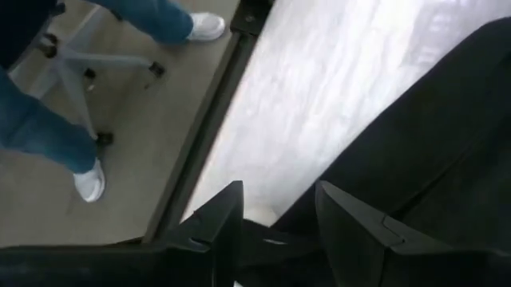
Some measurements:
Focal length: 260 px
L/R of the towel at (431, 143) w.r.t. gripper = right
jaw tips to the towel at (431, 143) forward along the gripper's pointing direction (metres) = 0.029
wrist-cam vertical offset from the gripper's centerline to the towel at (431, 143) (metres) = 0.009 up
